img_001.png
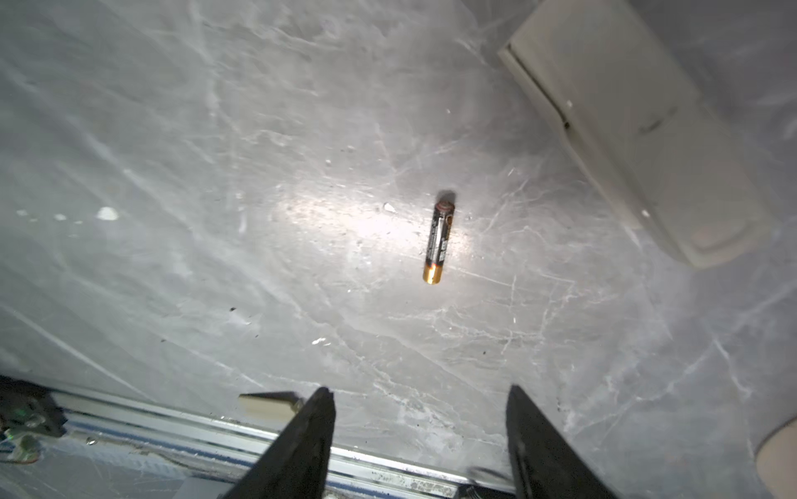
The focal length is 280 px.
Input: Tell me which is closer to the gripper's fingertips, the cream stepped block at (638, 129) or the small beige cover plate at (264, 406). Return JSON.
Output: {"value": "cream stepped block"}
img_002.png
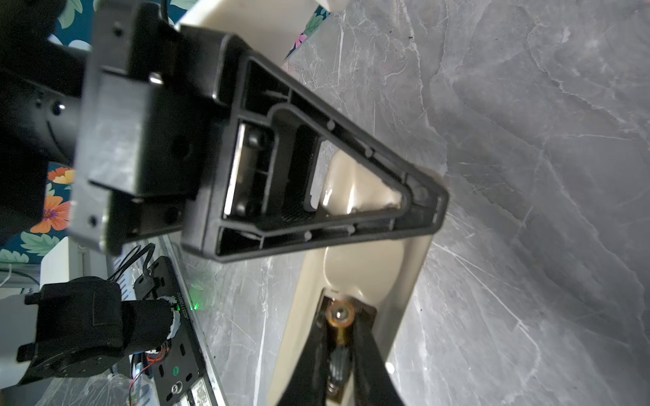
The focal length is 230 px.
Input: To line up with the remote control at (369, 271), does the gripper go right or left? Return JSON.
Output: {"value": "right"}
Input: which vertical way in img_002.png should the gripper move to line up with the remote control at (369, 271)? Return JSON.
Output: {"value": "up"}
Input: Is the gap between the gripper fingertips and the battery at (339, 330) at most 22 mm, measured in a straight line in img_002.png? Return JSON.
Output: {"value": true}
